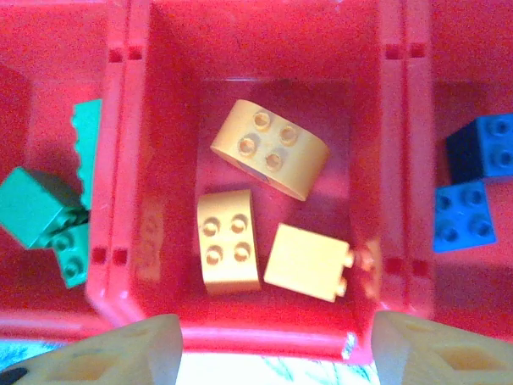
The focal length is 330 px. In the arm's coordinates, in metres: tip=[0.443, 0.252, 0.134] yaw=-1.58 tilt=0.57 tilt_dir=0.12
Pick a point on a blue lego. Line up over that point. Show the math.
Blue lego: pixel (499, 144)
Where the gripper would land: (288, 290)
Gap right in the image ≈ 0.109 m
Gap up in the image ≈ 0.072 m
Image right, in the arm's axes = (cos(yaw), sin(yaw)) = (cos(-1.58), sin(-1.58)) = (-0.009, -1.000)
Image up, in the arm's axes = (-sin(yaw), cos(yaw)) = (1.000, -0.009)
Move = gap right × image right + gap up × image up = 0.109 × (-0.009, -1.000) + 0.072 × (1.000, -0.009) = (0.071, -0.110) m
New position = tip + move = (0.443, 0.252) + (0.071, -0.110) = (0.514, 0.142) m
Length of the move = √(0.071² + (-0.110)²) = 0.131 m
Lined up before the move (within 0.02 m)? 0.131 ≥ 0.02, so no
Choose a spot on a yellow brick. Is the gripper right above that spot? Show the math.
Yellow brick: pixel (228, 252)
Where the gripper would land: (288, 290)
Gap right in the image ≈ -0.034 m
Gap up in the image ≈ 0.021 m
Image right, in the arm's axes = (cos(yaw), sin(yaw)) = (cos(-1.58), sin(-1.58)) = (-0.009, -1.000)
Image up, in the arm's axes = (-sin(yaw), cos(yaw)) = (1.000, -0.009)
Move = gap right × image right + gap up × image up = -0.034 × (-0.009, -1.000) + 0.021 × (1.000, -0.009) = (0.021, 0.034) m
New position = tip + move = (0.443, 0.252) + (0.021, 0.034) = (0.464, 0.286) m
Length of the move = √(0.021² + 0.034²) = 0.040 m
Lined up (within 0.02 m)? 0.040 ≥ 0.02, so no
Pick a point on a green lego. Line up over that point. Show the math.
Green lego: pixel (40, 205)
Where the gripper would land: (288, 290)
Gap right in the image ≈ -0.142 m
Gap up in the image ≈ 0.049 m
Image right, in the arm's axes = (cos(yaw), sin(yaw)) = (cos(-1.58), sin(-1.58)) = (-0.009, -1.000)
Image up, in the arm's axes = (-sin(yaw), cos(yaw)) = (1.000, -0.009)
Move = gap right × image right + gap up × image up = -0.142 × (-0.009, -1.000) + 0.049 × (1.000, -0.009) = (0.050, 0.142) m
New position = tip + move = (0.443, 0.252) + (0.050, 0.142) = (0.493, 0.394) m
Length of the move = √(0.050² + 0.142²) = 0.151 m
Lined up before the move (within 0.02 m)? 0.151 ≥ 0.02, so no
